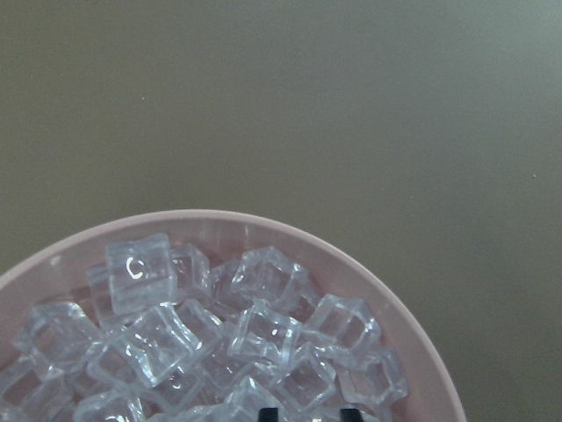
1. Checking: how far is the surface at x=247, y=75 from my camera right now, in millimetres? Reply in plain English.
I'd estimate 272 mm.
2. What is the distance between the camera and the surface at x=421, y=30, in millimetres? Reply in plain English.
Its depth is about 306 mm.
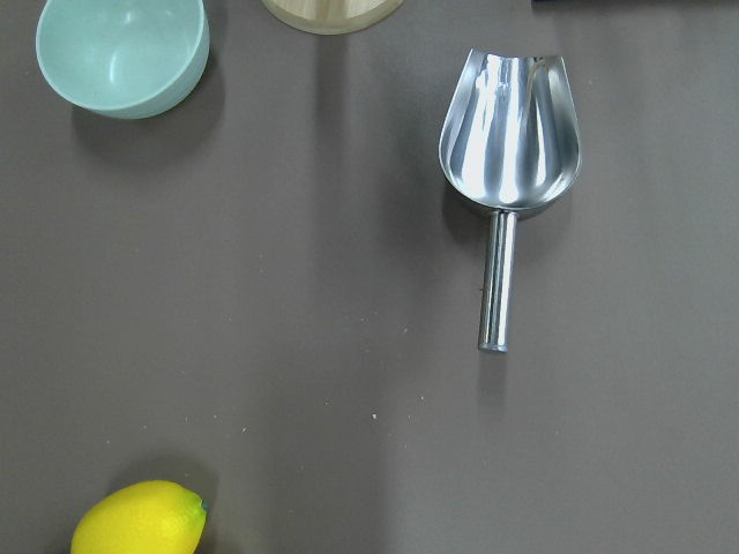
3. Checking: how far is the surface at x=72, y=332 from my camera right now, in millimetres? Reply in plain English.
I'd estimate 423 mm.
4. What is the distance between the camera and the surface at x=586, y=524, in millimetres? Reply in plain English.
Its depth is about 359 mm.
